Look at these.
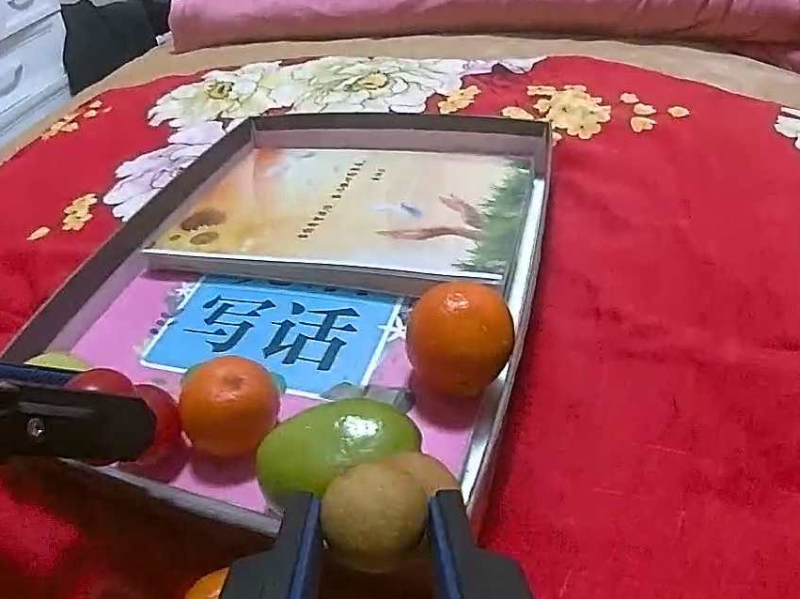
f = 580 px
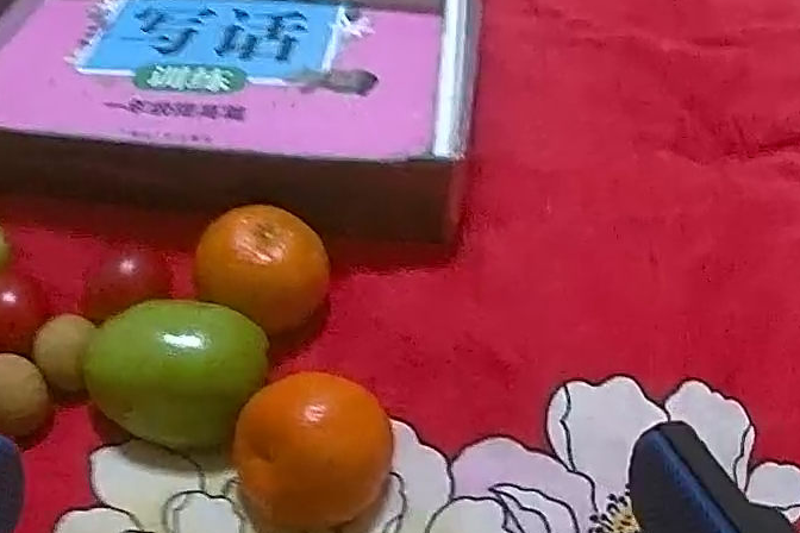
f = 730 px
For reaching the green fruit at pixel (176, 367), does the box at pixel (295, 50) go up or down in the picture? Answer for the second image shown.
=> down
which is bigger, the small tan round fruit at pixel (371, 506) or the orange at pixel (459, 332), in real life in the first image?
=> orange
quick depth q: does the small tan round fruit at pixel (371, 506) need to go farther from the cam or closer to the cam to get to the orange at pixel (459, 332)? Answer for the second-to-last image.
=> farther
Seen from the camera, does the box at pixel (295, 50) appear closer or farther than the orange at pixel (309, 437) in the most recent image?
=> farther
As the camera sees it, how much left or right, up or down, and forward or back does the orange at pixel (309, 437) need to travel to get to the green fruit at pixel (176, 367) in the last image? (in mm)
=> left 37, up 13, forward 19
